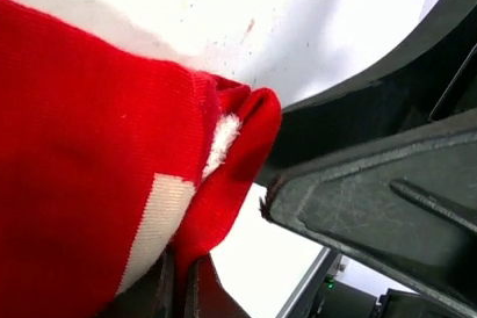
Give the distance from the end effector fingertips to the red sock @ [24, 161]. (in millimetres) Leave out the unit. 72
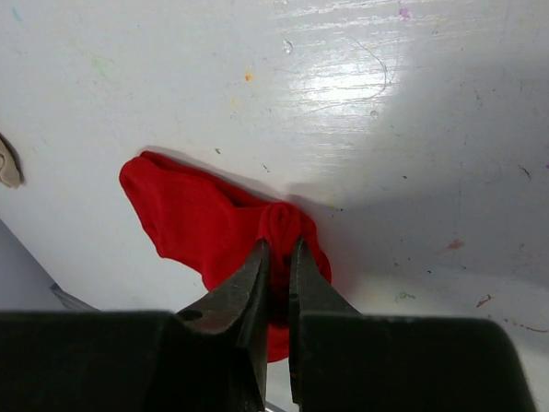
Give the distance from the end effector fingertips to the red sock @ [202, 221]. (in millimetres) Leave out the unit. 54
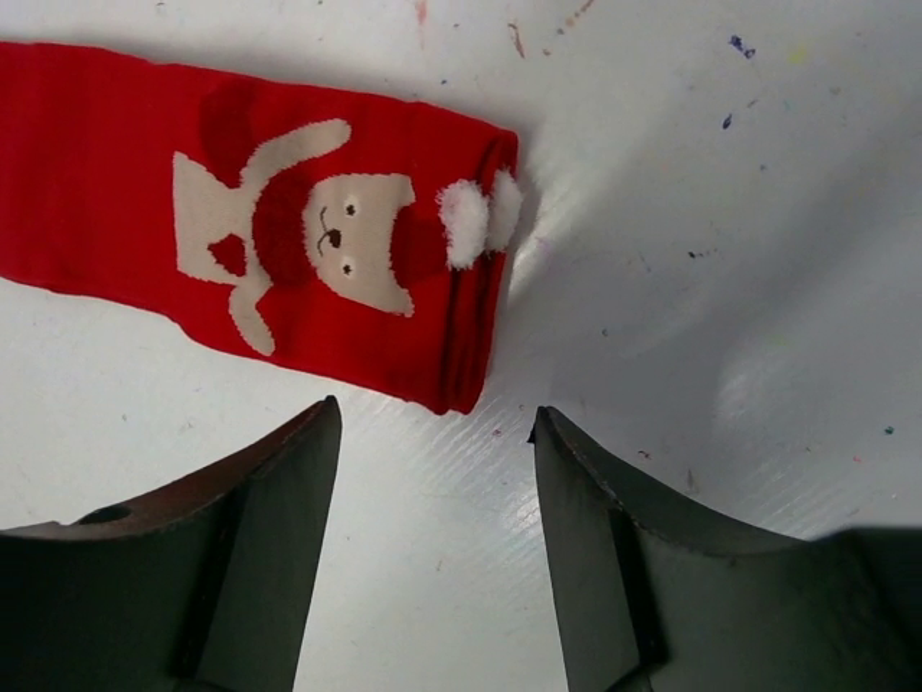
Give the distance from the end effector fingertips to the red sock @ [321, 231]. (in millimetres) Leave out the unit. 61
